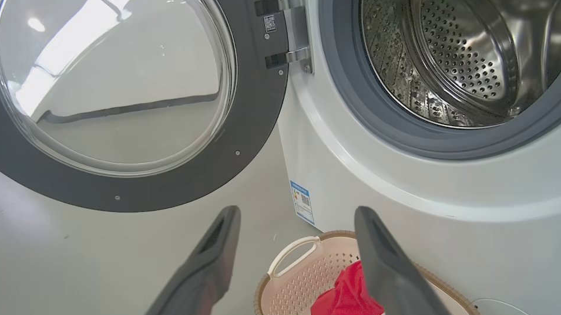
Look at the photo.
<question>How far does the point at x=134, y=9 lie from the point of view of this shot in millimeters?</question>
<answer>about 385 mm</answer>
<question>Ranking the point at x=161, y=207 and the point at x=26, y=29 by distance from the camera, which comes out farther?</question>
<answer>the point at x=161, y=207</answer>
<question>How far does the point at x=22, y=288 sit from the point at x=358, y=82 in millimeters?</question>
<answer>about 987 mm</answer>
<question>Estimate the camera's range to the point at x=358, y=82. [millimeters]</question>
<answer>about 472 mm</answer>
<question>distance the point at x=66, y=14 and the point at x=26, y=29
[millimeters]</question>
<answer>about 46 mm</answer>
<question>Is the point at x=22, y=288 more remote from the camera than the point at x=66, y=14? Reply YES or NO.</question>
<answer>YES</answer>
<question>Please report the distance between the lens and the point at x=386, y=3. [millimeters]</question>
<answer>about 677 mm</answer>
